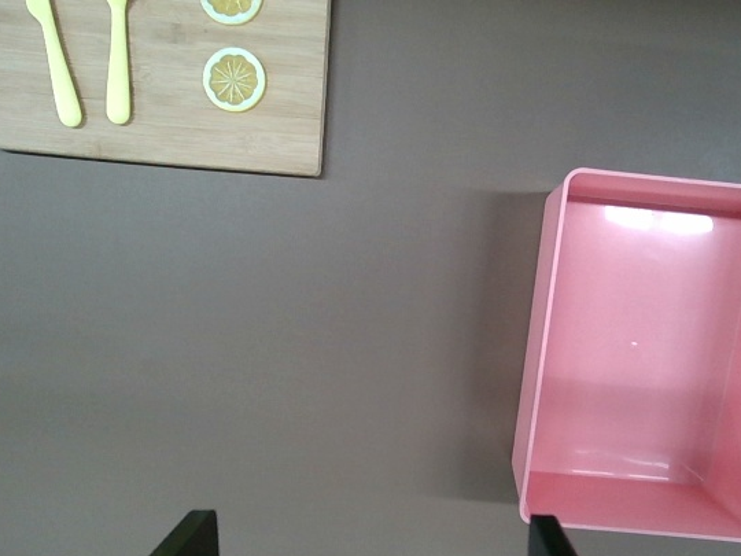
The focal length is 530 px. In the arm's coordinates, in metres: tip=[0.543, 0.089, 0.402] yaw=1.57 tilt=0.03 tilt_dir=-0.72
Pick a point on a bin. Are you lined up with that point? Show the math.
Bin: at (541, 357)
Where the gripper would land: (407, 336)
Gap right in the picture ≈ 0.119 m
Gap up in the picture ≈ -0.006 m
Picture right, in the arm's axes = (cos(yaw), sin(yaw)) = (cos(1.57), sin(1.57)) = (0.001, 1.000)
Picture up, in the arm's axes = (-sin(yaw), cos(yaw)) = (-1.000, 0.001)
Move = gap right × picture right + gap up × picture up = 0.119 × (0.001, 1.000) + (-0.006) × (-1.000, 0.001) = (0.006, 0.119) m
Target = tip + move = (0.543, 0.089) + (0.006, 0.119) = (0.549, 0.208) m
Distance to move = √(0.006² + 0.119²) = 0.119 m
Lined up (within 0.02 m)? 0.119 ≥ 0.02, so no
